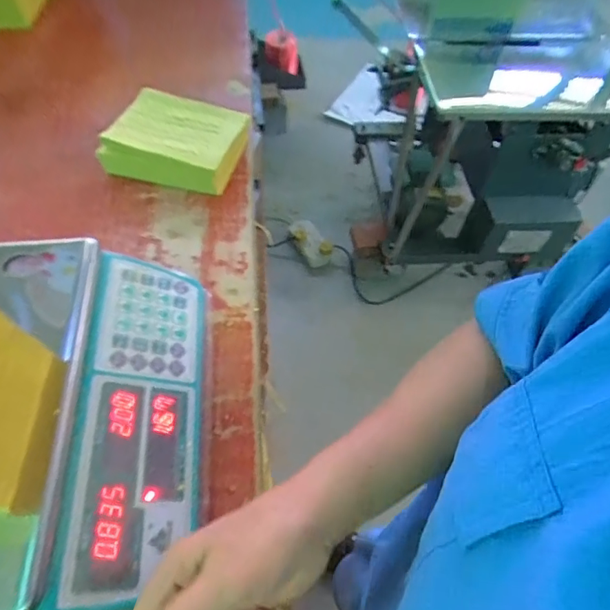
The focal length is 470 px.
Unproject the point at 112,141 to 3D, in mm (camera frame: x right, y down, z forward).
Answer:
(-237, -201, 573)

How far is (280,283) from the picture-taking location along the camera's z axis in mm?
1580

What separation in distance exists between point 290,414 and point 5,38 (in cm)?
109.4

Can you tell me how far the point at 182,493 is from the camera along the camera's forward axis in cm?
37.1

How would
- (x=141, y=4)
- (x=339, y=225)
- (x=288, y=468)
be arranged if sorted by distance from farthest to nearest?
(x=339, y=225) > (x=288, y=468) > (x=141, y=4)

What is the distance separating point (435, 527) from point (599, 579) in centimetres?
10.5

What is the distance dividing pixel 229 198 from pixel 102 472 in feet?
1.192

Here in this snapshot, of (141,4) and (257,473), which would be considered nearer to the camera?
(257,473)

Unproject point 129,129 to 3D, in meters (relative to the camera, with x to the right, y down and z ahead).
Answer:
(-0.227, -0.226, 0.601)

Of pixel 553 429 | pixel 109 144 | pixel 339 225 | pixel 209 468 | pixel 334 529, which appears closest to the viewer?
pixel 553 429

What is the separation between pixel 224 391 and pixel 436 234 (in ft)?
3.872

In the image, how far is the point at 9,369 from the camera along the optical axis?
320 millimetres

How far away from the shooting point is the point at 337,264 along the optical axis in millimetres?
1612

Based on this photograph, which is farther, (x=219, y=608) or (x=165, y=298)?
(x=165, y=298)

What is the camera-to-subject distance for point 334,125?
203.7 centimetres

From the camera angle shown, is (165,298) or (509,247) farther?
(509,247)

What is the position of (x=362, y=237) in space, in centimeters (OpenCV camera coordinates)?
(18.7, -22.0, 151.4)

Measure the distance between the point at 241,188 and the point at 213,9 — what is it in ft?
1.175

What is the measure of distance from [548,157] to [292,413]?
3.313ft

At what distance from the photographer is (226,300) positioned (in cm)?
52.1

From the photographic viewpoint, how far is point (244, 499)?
41.2 cm

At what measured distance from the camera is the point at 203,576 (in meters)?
0.245

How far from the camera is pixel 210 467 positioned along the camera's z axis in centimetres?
42.4
